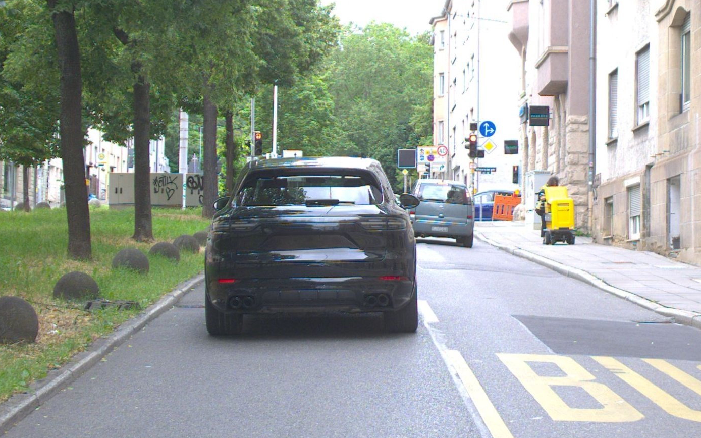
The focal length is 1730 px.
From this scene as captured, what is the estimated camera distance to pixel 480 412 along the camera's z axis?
11.2m

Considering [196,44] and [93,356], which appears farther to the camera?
[196,44]

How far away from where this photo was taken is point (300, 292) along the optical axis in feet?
49.7

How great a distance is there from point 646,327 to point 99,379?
7.16 meters

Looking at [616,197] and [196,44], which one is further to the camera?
[616,197]

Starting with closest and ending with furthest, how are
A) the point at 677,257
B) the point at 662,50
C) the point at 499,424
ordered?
the point at 499,424
the point at 677,257
the point at 662,50

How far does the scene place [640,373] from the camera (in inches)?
536

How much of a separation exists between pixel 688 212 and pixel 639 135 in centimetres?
603

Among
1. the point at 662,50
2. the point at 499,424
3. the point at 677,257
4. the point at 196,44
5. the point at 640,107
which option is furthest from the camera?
the point at 640,107

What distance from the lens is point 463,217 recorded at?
4153 centimetres

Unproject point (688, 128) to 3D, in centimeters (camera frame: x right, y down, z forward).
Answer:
(656, -173, 3345)

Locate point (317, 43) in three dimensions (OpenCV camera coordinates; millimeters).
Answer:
(-884, -4704, 46680)

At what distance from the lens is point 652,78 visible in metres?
38.0

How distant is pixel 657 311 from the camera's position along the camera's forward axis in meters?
21.4

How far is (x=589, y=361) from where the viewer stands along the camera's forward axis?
14.5 meters

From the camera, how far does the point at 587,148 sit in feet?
160

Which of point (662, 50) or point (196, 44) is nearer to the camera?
point (196, 44)

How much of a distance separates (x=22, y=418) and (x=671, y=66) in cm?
2649

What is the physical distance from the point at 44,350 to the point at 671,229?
74.2 ft

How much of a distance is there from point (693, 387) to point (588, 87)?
3658cm

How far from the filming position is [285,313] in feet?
50.2

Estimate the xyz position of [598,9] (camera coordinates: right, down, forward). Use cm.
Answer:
(703, -588, 4880)

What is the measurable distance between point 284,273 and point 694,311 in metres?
6.95
